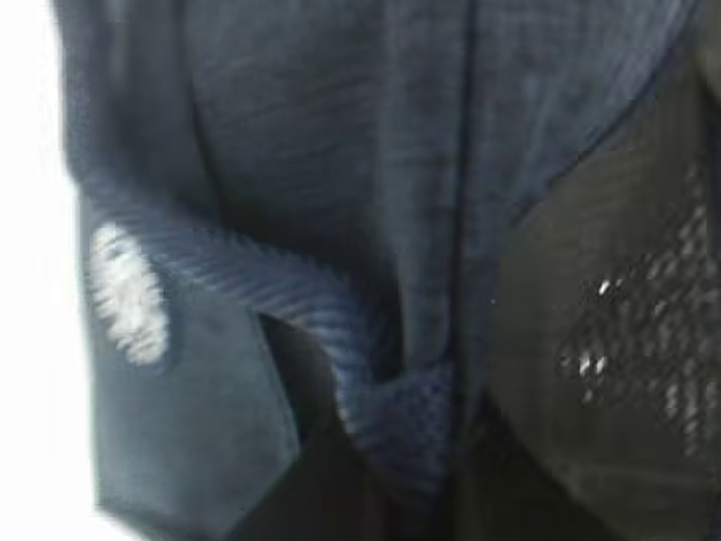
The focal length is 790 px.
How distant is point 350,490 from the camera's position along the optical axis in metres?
0.082

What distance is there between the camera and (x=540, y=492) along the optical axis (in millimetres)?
81

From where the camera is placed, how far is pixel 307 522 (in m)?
0.077

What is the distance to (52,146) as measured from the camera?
0.315 meters

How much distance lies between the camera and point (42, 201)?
0.316 metres

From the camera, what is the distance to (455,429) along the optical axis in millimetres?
93

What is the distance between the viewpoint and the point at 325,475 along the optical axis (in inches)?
3.36

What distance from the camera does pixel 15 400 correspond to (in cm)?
32.0
